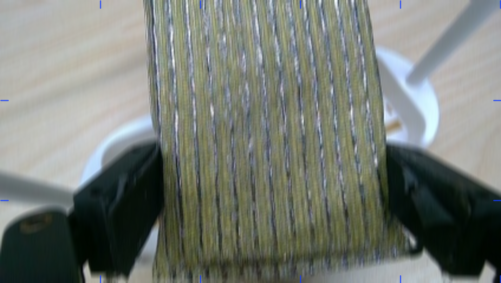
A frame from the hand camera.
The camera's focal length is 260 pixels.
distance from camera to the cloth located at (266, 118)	8.6 centimeters.
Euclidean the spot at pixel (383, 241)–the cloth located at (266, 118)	5.5 centimeters.
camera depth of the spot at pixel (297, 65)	8.7 centimeters.
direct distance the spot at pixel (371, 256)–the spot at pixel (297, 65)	6.8 centimeters.
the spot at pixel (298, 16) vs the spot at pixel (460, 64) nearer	The spot at pixel (298, 16).
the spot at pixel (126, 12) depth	17.6 centimeters.
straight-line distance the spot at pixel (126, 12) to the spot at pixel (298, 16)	14.2 centimeters.
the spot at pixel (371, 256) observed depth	8.3 centimeters.
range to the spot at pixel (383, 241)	8.3 centimeters.
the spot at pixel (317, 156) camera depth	8.5 centimeters.
